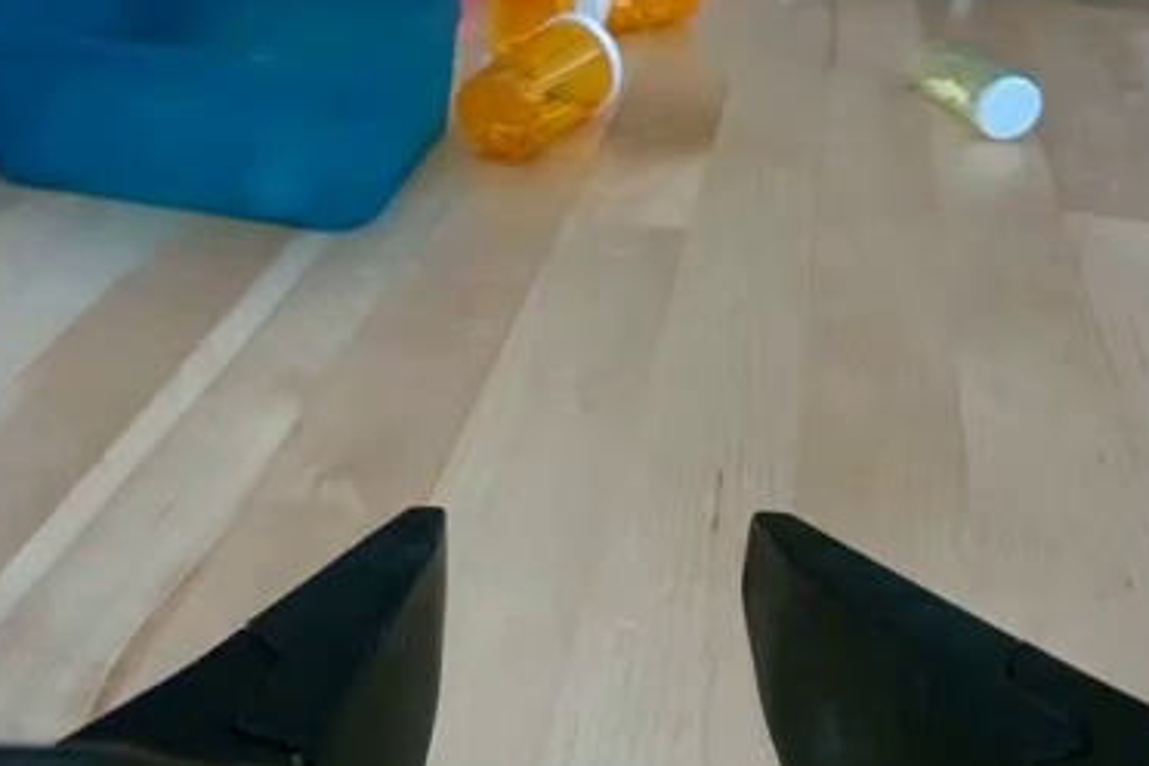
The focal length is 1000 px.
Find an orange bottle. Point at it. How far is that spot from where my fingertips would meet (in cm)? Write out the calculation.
Where the fingertips would meet: at (602, 561), depth ≈ 11.0 cm
Orange bottle: at (538, 94), depth ≈ 41.7 cm
Ahead = object depth - fingertip depth = 41.7 - 11.0 = 30.7 cm
Right of the fingertips ≈ 0.2 cm
Down from the fingertips ≈ -14.1 cm
Distance = sqrt(ahead^2 + right^2 + down^2) = sqrt(30.7^2 + 0.2^2 + (-14.1)^2) = 33.8 cm
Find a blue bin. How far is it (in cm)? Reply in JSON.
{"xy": [186, 72], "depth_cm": 34.6}
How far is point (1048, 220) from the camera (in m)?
0.390
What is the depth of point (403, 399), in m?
0.304
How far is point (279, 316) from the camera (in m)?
0.338
